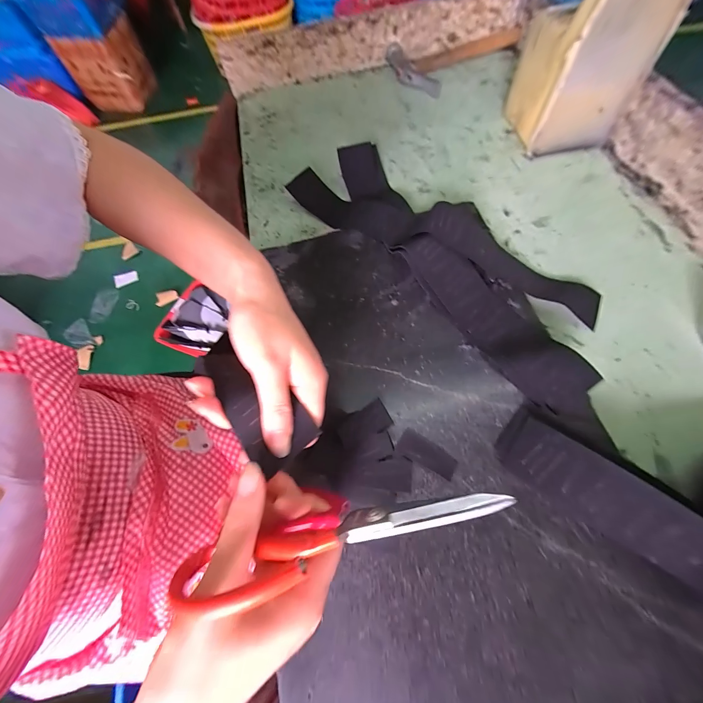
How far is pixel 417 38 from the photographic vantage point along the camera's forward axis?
0.548 meters

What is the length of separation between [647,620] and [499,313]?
0.248m

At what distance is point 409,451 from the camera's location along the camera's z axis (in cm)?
25.2

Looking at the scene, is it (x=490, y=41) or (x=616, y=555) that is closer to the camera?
(x=616, y=555)

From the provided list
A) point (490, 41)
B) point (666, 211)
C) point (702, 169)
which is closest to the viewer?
point (702, 169)

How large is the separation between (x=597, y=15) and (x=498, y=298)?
306 mm

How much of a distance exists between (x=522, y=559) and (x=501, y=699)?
81 millimetres

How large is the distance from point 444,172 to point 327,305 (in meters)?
0.284

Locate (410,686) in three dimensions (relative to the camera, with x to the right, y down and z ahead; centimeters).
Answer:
(3.9, 22.1, 19.6)

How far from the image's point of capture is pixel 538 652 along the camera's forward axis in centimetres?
19.9

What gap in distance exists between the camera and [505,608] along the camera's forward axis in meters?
0.209

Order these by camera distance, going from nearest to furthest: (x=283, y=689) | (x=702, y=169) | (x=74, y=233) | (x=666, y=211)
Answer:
(x=283, y=689) < (x=74, y=233) < (x=702, y=169) < (x=666, y=211)

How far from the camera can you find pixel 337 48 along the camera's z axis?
0.547 m

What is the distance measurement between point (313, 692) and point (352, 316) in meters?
0.293

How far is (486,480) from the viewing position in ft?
0.797

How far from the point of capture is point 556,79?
357 mm

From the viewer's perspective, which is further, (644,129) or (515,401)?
(644,129)

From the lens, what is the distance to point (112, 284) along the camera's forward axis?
4.622 ft

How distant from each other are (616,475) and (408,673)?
20.0 centimetres

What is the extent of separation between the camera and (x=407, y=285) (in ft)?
1.062

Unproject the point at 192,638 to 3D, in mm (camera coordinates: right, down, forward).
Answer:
(-73, 132, 137)

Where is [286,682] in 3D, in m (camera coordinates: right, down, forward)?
(-0.044, 0.226, 0.203)
